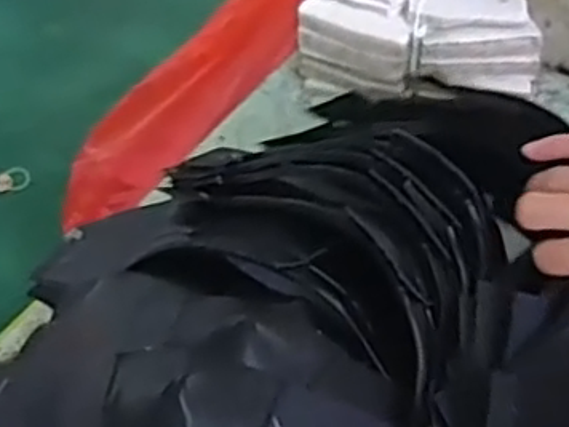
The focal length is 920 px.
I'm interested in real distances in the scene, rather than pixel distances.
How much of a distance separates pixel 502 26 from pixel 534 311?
0.868ft

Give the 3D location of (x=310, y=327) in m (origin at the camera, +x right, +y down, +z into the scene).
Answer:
(0.014, 0.061, 0.486)

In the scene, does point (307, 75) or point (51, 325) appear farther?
point (307, 75)

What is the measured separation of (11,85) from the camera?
2.115 m

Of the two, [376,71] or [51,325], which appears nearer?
[51,325]

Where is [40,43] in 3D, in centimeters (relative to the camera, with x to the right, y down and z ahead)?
(-55.3, -38.0, 219.8)

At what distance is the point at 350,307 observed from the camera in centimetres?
51.5

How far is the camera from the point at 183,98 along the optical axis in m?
0.885

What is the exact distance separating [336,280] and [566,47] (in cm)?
31.6

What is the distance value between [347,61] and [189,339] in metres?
0.303

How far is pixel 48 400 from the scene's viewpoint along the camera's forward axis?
20.06 inches

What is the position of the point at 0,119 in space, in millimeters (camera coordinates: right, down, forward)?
(-601, -195, 2038)

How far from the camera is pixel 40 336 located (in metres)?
0.583

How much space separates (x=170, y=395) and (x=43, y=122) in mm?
1653

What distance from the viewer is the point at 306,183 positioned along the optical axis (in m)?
0.548

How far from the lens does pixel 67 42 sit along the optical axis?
2.185m

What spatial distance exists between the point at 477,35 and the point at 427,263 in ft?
0.733

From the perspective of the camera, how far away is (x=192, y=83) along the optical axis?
0.876 m

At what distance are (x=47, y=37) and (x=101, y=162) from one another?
134.6 centimetres

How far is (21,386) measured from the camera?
53.3 cm
